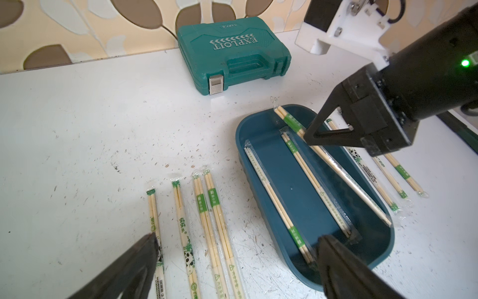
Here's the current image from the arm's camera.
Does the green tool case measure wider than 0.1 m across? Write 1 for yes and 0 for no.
1
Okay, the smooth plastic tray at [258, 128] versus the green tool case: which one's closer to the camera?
The smooth plastic tray
